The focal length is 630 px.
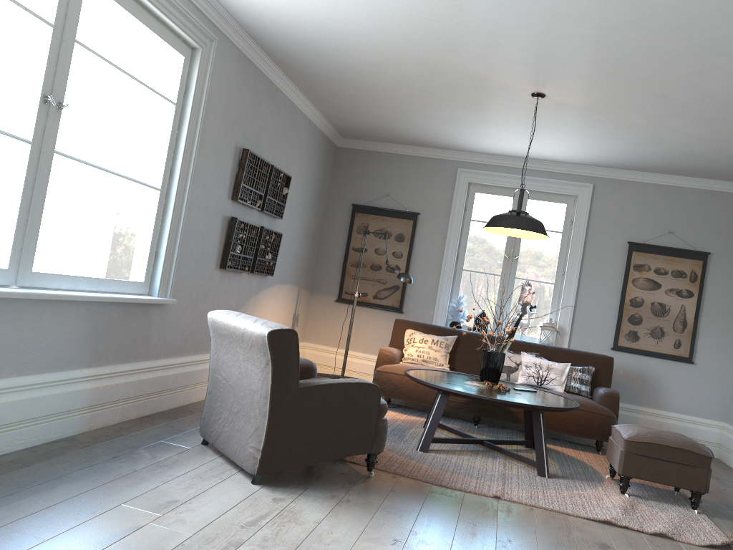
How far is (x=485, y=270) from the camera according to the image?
696cm

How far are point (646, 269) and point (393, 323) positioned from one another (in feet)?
8.86

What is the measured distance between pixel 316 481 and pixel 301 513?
509 millimetres

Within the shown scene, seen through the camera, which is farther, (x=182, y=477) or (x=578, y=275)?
(x=578, y=275)

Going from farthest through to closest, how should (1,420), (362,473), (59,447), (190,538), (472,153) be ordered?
(472,153)
(362,473)
(59,447)
(1,420)
(190,538)

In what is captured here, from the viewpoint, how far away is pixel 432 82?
4972mm

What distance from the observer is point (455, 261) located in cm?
700

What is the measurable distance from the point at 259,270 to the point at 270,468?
8.69 feet

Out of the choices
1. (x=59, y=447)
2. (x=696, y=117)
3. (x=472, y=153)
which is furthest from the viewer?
(x=472, y=153)

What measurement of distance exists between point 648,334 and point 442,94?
10.9 ft

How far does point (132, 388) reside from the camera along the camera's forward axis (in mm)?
3951

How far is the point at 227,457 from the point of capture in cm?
338

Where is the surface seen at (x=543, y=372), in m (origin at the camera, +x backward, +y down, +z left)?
(-5.80, 0.92, -1.62)

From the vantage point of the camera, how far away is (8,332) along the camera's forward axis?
2952 millimetres

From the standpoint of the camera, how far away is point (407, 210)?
23.3 feet

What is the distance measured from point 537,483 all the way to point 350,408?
1.49 meters

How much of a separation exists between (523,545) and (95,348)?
2.50m

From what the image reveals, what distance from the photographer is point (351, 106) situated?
19.6 ft

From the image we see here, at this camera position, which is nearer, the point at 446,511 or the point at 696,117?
the point at 446,511

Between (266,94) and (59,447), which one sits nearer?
(59,447)

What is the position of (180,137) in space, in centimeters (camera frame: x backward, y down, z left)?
(-415, -87, 122)

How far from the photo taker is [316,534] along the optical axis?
104 inches

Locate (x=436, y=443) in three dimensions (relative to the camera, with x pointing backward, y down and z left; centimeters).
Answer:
(-473, 129, -52)
